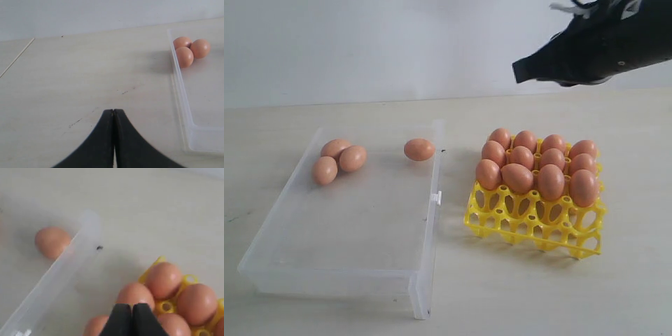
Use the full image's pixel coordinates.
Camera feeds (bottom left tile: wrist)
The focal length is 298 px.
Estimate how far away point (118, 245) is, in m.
0.437
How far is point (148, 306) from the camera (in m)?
0.114
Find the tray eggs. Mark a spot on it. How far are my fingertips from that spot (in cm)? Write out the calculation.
Where the fingertips would meet: at (131, 327), depth ≈ 12.0 cm
Tray eggs: at (196, 302), depth ≈ 30.9 cm
Forward = object depth - fingertip depth = 30.9 - 12.0 = 18.9 cm
Right of the fingertips ≈ 7.0 cm
Down from the fingertips ≈ 2.7 cm
Distance = √(forward² + right² + down²) = √(18.9² + 7.0² + 2.7²) = 20.3 cm
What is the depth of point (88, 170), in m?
0.527
